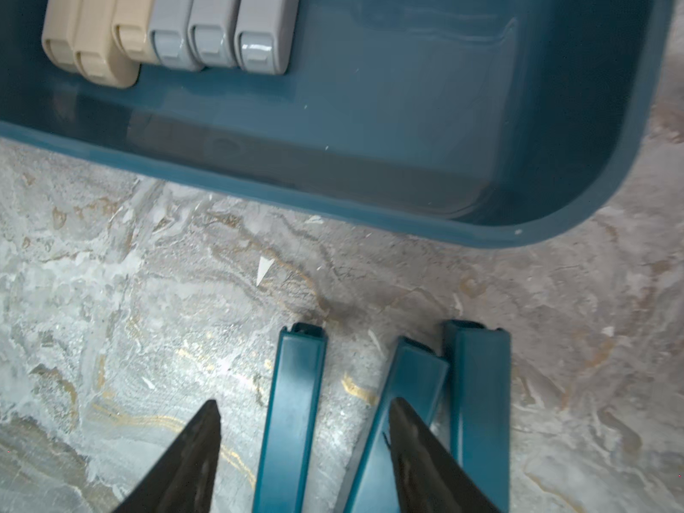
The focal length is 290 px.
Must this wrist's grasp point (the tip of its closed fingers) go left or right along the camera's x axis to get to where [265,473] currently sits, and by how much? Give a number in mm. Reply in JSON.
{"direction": "left", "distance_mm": 31}

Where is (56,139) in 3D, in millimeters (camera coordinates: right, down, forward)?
(-140, -53, 123)

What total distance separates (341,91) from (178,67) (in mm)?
109

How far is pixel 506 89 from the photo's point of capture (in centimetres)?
18.3

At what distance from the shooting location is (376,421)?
155 mm

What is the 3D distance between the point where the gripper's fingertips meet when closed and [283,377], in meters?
0.065

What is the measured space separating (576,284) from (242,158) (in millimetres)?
219

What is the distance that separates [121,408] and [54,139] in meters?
0.170

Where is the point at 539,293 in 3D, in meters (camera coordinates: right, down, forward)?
(0.115, 0.020, 0.186)

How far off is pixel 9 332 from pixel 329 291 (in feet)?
0.838

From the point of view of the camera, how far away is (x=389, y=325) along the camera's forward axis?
0.188 meters

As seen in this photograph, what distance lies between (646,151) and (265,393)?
26.6 cm

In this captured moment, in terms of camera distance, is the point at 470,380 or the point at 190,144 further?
the point at 190,144

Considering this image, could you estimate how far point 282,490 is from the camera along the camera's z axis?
6.02 inches

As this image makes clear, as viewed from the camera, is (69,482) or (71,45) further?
(69,482)

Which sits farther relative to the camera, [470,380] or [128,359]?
[128,359]

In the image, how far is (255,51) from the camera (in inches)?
6.48

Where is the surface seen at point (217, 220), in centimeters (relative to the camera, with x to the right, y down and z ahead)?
(-8.9, -2.4, 19.5)

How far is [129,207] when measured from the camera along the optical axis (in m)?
0.199

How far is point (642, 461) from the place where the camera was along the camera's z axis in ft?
0.591

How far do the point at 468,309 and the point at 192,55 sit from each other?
23.0 cm

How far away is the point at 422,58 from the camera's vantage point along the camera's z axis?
18.8cm

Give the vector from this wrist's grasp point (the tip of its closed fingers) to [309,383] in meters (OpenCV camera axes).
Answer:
(-0.007, 0.014, 0.060)

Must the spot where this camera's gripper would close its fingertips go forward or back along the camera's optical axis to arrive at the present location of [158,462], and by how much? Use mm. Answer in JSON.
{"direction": "back", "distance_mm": 32}

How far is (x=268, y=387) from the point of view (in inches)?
7.38
